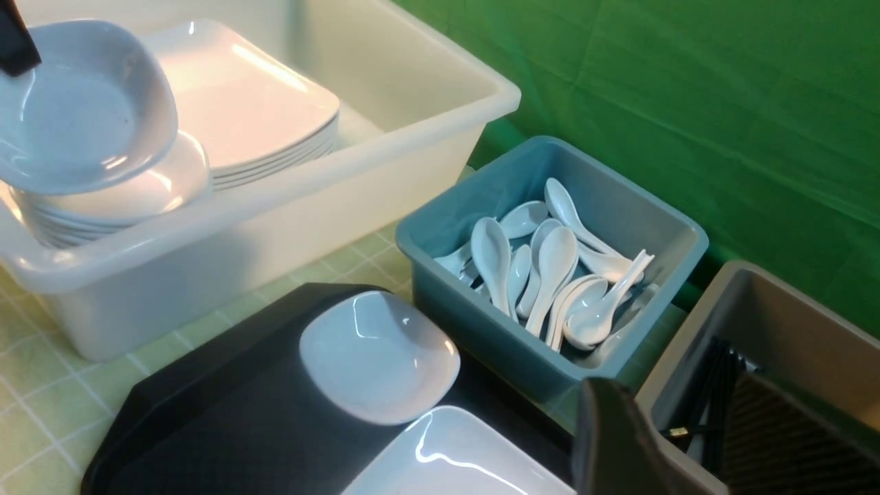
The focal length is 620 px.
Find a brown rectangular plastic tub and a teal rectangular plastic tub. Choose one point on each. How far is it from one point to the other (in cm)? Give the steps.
Brown rectangular plastic tub: at (784, 331), depth ≈ 59.9 cm
Teal rectangular plastic tub: at (628, 217), depth ≈ 66.8 cm
Gap across the image ≈ 17.1 cm
Depth gap = 66.8 − 59.9 = 6.9 cm
Distance = √(gap across the image² + depth gap²) = √(17.1² + 6.9²) = 18.4 cm
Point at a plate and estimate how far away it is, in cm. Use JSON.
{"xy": [450, 456], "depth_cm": 48.4}
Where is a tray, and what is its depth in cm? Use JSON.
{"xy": [227, 427], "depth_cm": 47.2}
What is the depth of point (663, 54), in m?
0.622
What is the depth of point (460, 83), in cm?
69.1
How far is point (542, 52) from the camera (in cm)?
71.5
